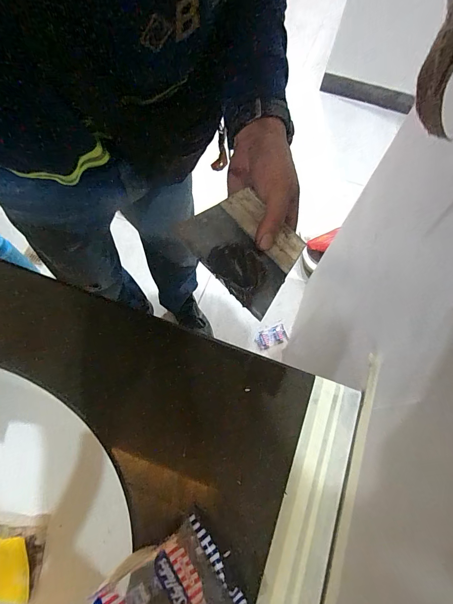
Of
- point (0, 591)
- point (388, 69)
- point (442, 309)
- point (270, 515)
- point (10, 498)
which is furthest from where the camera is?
point (388, 69)

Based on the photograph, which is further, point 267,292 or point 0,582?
point 0,582

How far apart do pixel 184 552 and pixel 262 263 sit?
26.3 cm

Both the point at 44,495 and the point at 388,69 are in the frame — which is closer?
the point at 44,495

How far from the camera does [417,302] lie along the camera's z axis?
32.4cm

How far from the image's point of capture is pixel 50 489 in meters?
0.47

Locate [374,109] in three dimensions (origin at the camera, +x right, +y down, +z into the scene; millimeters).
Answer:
(824, -1071, 1776)

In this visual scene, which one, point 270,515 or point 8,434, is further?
point 8,434

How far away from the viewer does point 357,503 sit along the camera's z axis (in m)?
0.30

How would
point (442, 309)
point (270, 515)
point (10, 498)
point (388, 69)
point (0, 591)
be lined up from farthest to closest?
point (388, 69) → point (10, 498) → point (0, 591) → point (270, 515) → point (442, 309)

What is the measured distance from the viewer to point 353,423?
1.167 feet

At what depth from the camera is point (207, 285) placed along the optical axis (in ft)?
4.30

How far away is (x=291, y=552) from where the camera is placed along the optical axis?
311mm

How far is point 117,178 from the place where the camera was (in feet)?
1.94

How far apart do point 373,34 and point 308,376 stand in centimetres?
174.7

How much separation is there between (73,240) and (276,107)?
46.7 cm

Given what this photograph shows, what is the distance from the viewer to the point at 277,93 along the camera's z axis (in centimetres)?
33.3

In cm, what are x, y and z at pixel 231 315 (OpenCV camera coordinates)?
(2.2, 5.6, 129.8)

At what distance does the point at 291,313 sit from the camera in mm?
1281

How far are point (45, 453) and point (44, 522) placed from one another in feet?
0.30

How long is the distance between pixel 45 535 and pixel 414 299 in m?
0.58

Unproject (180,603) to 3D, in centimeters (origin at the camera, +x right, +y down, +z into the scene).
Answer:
(-3.8, 25.0, 26.5)

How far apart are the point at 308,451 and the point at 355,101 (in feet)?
6.87
